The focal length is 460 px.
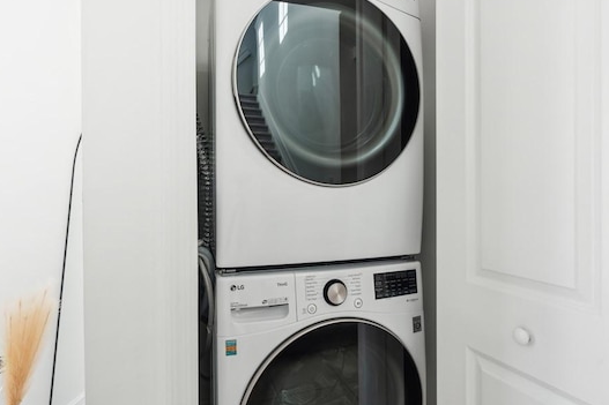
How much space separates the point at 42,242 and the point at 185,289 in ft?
1.12

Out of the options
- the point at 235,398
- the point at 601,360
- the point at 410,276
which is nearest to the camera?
the point at 601,360

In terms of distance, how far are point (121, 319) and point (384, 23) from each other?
0.94 metres

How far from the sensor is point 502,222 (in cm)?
97

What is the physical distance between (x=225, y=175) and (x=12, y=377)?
576 millimetres

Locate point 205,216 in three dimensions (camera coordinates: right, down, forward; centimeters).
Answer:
(-26, 4, 121)

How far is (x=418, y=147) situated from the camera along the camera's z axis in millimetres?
1232

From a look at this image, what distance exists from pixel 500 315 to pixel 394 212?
360 mm

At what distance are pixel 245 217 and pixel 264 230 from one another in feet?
0.18

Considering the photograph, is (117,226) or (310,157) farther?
(310,157)

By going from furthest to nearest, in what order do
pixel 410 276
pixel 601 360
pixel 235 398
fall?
pixel 410 276, pixel 235 398, pixel 601 360

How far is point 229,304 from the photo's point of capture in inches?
41.1

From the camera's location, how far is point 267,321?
1.07 metres

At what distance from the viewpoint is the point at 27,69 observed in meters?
0.96

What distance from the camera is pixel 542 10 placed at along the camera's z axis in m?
0.86

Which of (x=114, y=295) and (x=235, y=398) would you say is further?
(x=235, y=398)

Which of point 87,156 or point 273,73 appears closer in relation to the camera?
point 87,156

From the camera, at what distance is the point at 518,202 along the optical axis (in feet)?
3.04

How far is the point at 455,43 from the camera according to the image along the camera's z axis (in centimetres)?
106

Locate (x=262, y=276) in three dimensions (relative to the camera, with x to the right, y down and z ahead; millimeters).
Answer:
(-98, 173, 1076)

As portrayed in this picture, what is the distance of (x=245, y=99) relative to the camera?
41.2 inches

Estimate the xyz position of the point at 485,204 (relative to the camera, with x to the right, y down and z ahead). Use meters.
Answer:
(0.40, 0.00, 1.00)

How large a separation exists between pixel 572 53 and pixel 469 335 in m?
0.63
